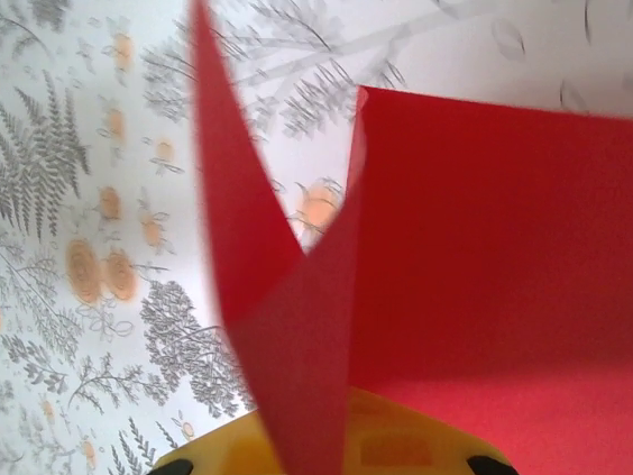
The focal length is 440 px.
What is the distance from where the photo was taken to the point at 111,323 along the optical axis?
0.842 feet

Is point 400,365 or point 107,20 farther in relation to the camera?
point 107,20

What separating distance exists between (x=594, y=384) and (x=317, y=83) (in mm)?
122

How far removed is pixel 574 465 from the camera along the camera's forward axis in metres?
0.115

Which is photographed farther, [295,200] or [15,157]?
[15,157]

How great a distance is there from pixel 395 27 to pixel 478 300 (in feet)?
0.276

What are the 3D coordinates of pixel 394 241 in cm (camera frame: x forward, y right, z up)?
(12.7, 2.3, -0.1)

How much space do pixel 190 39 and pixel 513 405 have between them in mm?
180

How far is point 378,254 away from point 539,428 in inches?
2.55

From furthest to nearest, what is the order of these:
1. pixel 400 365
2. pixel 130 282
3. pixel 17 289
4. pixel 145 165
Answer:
1. pixel 17 289
2. pixel 130 282
3. pixel 145 165
4. pixel 400 365

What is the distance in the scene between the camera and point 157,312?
0.744 feet

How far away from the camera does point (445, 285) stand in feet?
0.402

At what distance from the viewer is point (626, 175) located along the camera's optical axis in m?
0.101

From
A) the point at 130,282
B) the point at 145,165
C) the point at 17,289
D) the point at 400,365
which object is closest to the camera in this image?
the point at 400,365

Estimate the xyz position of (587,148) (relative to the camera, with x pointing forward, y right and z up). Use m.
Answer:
(0.105, 0.066, 0.022)

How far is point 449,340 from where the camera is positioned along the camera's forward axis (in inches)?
4.89

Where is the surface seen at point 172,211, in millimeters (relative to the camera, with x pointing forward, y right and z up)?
(208, -68, 12)

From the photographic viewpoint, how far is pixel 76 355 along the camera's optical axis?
0.289 meters

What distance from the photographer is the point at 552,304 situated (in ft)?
0.363

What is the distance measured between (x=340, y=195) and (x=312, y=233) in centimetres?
1.9

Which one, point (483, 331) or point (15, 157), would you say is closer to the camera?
point (483, 331)

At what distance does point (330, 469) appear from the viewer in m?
0.060
